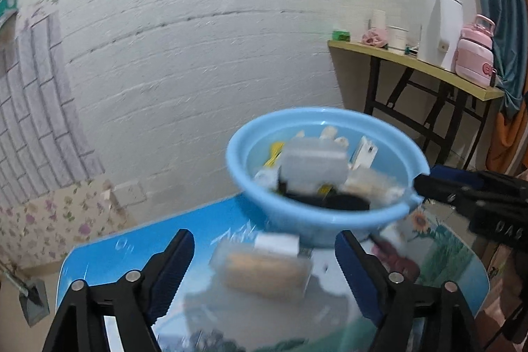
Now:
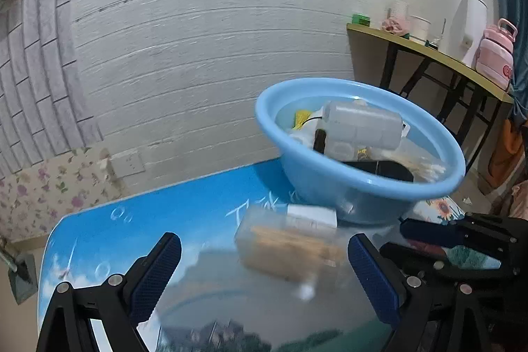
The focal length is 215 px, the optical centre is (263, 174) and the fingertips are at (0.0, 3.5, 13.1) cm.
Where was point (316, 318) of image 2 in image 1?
[284, 328]
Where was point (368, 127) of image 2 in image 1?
[314, 169]
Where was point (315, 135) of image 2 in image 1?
[278, 172]
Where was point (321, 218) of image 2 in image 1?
[284, 245]
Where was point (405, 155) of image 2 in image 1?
[362, 183]
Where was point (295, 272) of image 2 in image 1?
[265, 290]
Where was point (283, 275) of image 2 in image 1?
[255, 292]
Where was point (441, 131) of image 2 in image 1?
[410, 147]
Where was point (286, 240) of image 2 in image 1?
[256, 263]
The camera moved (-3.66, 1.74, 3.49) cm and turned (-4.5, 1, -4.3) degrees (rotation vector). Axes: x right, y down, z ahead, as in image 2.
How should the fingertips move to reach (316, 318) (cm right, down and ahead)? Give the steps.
Same point in image 1: (284, 328)
Lens distortion: too large to triangulate
Estimated depth ≈ 14.2 cm
Right of the camera ≈ 4.3 cm
Down from the camera ≈ 11.7 cm
Offset = (right, down, depth) − fingertips = (4.3, 11.7, 14.2) − (0.0, 3.5, 13.1) = (4.3, 8.2, 1.1) cm
If I closed now, would that point be between the fingertips? no
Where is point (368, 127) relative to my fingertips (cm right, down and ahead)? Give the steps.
Same point in image 1: (314, 169)
Lens distortion: too large to triangulate
Estimated depth ≈ 14.3 cm
Right of the camera ≈ 7.8 cm
Down from the camera ≈ -3.5 cm
Offset = (right, down, depth) − fingertips = (7.8, -3.5, 14.3) − (0.0, 3.5, 13.1) = (7.8, -7.0, 1.2) cm
If I closed now, would that point be between the fingertips? no
